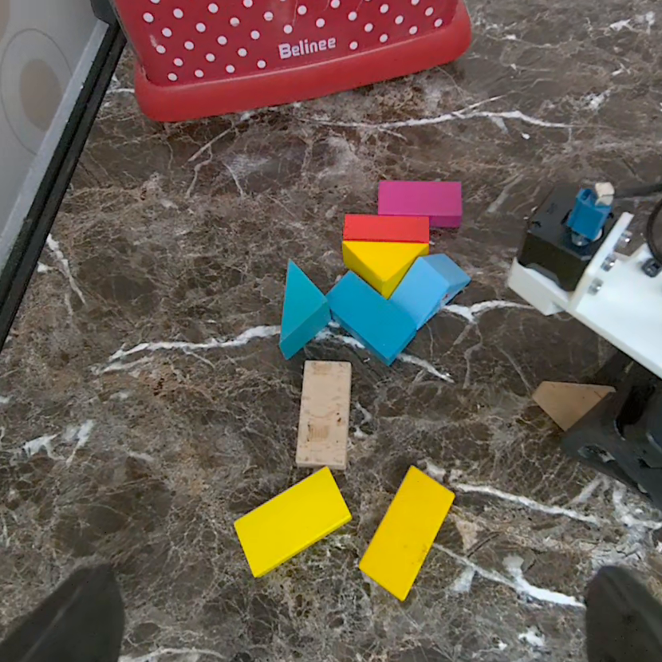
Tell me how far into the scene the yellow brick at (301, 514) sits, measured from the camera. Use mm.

300 millimetres

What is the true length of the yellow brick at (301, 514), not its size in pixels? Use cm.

6.0 centimetres

